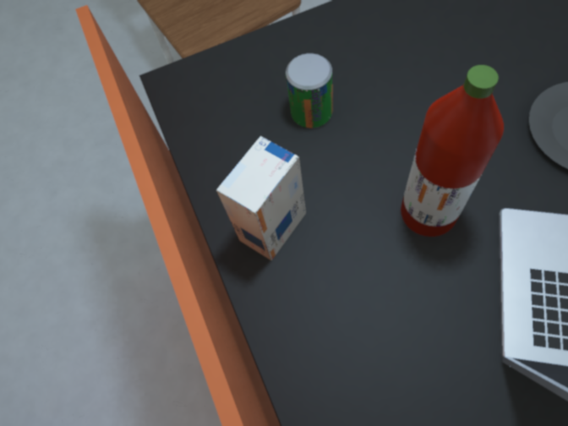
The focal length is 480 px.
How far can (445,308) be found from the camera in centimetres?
69.2

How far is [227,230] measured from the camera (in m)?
0.78

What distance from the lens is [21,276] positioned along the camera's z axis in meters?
1.73

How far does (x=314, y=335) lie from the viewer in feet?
2.28

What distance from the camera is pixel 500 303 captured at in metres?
0.68

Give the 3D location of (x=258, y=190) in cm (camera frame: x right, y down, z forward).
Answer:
(-3.2, -2.8, 61.0)

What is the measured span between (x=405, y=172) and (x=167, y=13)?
113.4cm

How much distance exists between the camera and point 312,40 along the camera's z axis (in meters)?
0.94

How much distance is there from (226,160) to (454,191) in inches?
15.57

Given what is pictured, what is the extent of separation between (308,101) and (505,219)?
0.36 m

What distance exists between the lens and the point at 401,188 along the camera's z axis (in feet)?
2.57

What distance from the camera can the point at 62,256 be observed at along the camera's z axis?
174.9 centimetres

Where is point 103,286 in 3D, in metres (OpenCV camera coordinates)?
(-0.621, 0.254, 1.683)

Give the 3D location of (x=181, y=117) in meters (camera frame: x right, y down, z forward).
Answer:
(-0.187, -0.173, 0.886)

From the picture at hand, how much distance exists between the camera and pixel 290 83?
76.2cm
